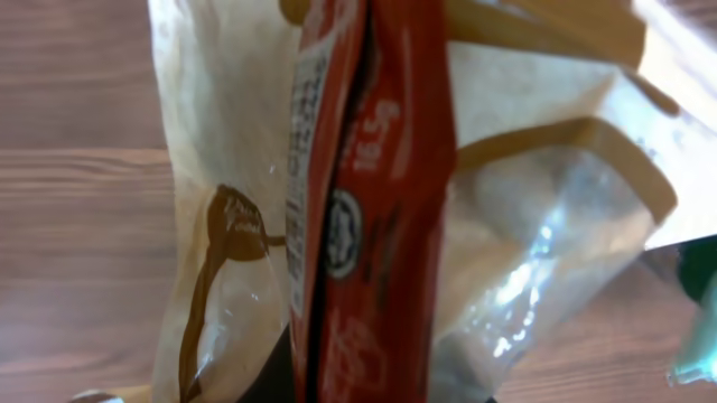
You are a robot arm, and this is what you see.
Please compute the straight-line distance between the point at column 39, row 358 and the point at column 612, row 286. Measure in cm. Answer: 44.7
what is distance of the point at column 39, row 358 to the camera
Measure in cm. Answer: 28.3
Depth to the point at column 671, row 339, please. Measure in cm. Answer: 28.8
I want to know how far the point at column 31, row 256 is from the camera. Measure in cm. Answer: 25.6
